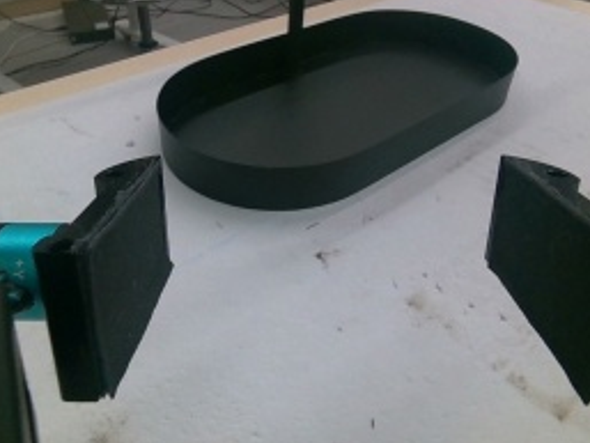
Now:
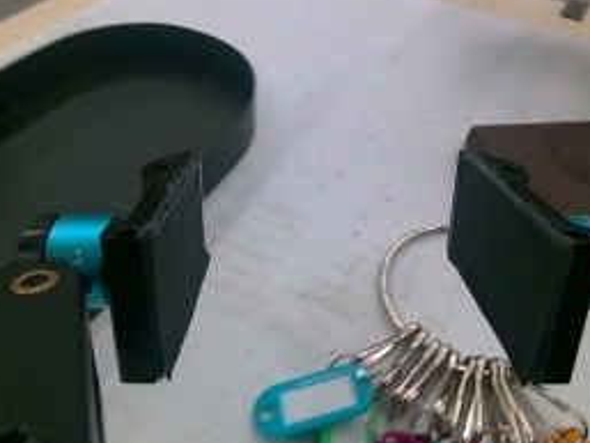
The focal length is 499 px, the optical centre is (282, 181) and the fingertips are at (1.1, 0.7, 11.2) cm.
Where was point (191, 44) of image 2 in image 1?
[460, 32]
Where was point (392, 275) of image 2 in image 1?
out of view
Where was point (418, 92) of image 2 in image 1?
out of view
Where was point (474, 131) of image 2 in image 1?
out of view
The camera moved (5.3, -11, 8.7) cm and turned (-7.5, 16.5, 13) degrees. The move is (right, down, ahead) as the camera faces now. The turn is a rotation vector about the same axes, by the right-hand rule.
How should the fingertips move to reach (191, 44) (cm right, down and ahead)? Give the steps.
Same point in image 1: (460, 32)
Lens distortion: small
With the camera's turn undone = (460, 32) rotated by (7.5, -16.5, -13) degrees = (271, -54)
Parallax in y = -54 − 44 = -98 px
Pixels from centre = -54 − 181 = -235 px
Depth = (focal length × move down − pixels from centre × move ahead) ÷ parallax = (499 × (-11) − (-235) × 8.7) ÷ (-98) = (-5489 − (-2044.5)) ÷ (-98) = -3444.5 ÷ (-98) = 35.1 cm
Right of the camera = (x − centre x) × depth ÷ focal length = (191 − 282) × 35.1 ÷ 499 = -6.4 cm
Down from the camera = (y − centre y) × depth ÷ focal length = (44 − 181) × 35.1 ÷ 499 = -9.6 cm
From the fingertips = (right, down, depth) − fingertips = (-6.4, -9.6, 35.1) − (1.1, 0.7, 11.2) = (-7.5, -10.3, 23.9) cm
Between the fingers? no
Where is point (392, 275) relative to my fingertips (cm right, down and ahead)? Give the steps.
Same point in image 1: out of view, so can't triangulate
Depth ≈ 24.4 cm
Right of the camera = (x − centre x) × depth ÷ focal length = (392 − 282) × 24.4 ÷ 499 = 5.4 cm
Down from the camera = (y − centre y) × depth ÷ focal length = (275 − 181) × 24.4 ÷ 499 = 4.6 cm
From the fingertips = (right, down, depth) − fingertips = (5.4, 4.6, 24.4) − (1.1, 0.7, 11.2) = (4.3, 3.9, 13.2) cm
Between the fingers? no
